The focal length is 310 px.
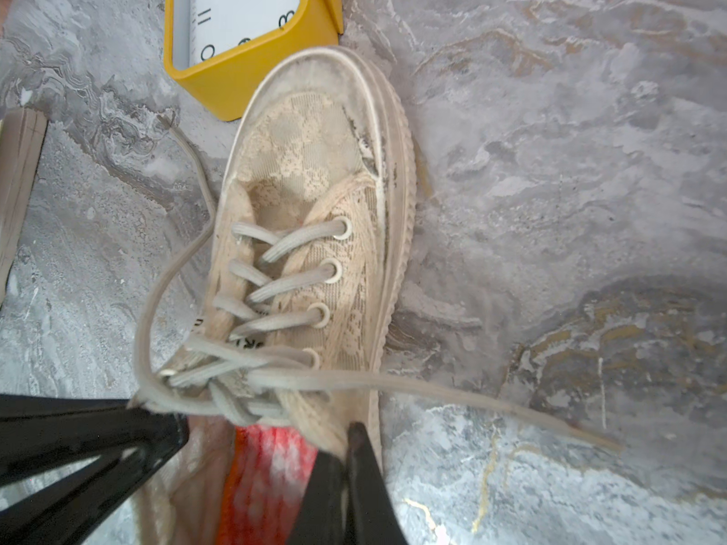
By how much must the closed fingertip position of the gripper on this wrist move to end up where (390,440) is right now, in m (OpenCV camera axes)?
(0.018, 0.029, 0.058)

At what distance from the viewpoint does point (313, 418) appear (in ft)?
0.271

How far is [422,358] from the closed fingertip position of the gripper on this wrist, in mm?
68

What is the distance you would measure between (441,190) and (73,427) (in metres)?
0.166

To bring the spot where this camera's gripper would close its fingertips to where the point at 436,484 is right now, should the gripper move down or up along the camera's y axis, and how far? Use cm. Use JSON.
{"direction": "down", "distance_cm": 4.3}

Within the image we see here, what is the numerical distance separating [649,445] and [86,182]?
393mm

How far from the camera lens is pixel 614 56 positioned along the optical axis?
5.73 inches

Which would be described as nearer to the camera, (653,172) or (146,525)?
(146,525)

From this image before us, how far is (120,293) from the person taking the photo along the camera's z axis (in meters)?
0.220

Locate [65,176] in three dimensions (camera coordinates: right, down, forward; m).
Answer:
(-0.268, -0.080, 0.257)

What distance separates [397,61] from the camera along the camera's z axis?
0.176m

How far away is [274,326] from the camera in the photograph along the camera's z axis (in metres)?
0.109

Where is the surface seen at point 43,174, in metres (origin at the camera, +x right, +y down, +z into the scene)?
(-0.299, -0.086, 0.266)

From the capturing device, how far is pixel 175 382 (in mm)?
94

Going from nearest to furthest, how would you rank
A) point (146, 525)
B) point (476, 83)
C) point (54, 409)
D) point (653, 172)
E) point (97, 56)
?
point (54, 409) → point (146, 525) → point (653, 172) → point (476, 83) → point (97, 56)

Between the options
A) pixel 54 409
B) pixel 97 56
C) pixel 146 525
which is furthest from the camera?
pixel 97 56

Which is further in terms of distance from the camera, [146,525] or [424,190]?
[424,190]

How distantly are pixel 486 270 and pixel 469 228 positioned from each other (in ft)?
0.070

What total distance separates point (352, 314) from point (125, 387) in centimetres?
20.0

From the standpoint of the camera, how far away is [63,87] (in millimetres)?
273

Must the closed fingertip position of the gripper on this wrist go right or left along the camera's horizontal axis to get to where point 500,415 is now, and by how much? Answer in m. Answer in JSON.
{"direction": "right", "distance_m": 0.066}

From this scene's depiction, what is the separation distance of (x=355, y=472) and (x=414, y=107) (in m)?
0.165

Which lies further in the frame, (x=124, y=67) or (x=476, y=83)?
(x=124, y=67)

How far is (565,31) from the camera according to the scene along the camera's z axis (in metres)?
0.153

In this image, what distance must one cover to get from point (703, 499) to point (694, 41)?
0.172 metres

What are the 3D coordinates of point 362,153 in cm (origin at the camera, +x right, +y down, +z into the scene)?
(-0.1, -4.4, 12.1)

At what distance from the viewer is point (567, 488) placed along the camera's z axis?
5.21 inches
